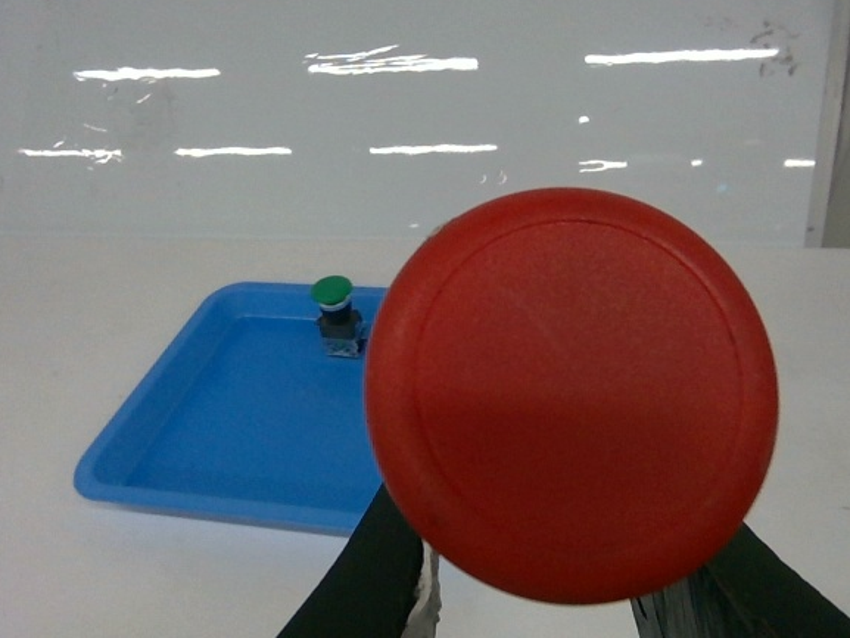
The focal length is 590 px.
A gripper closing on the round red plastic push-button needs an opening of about 0.04 metres.
